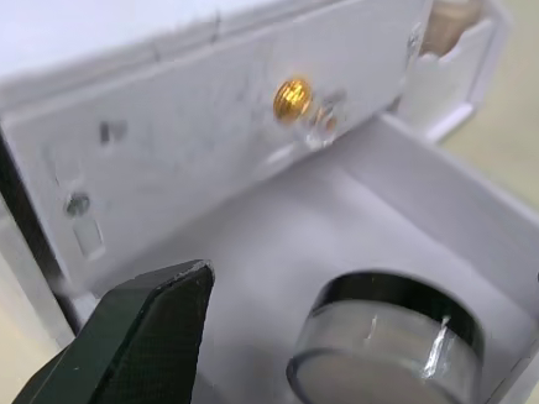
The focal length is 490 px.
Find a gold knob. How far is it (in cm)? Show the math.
Pixel: (296, 96)
Edge pixels: (276, 116), (308, 83)
Apparent span = sqrt((308 - 276)^2 + (116 - 83)^2) = 46 px
Physical span ≈ 1.5 cm
Depth = focal length * physical span / apparent span = 490 * 1.5 / 46 = 16.0 cm
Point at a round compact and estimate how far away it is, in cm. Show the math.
Pixel: (386, 362)
Edge pixels: (301, 331), (477, 386)
Apparent span = sqrt((477 - 301)^2 + (386 - 331)^2) = 184 px
Physical span ≈ 5.2 cm
Depth = focal length * physical span / apparent span = 490 * 5.2 / 184 = 13.8 cm
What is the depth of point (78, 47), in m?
0.110
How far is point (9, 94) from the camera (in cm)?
9.6
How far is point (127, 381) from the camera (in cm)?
6.3
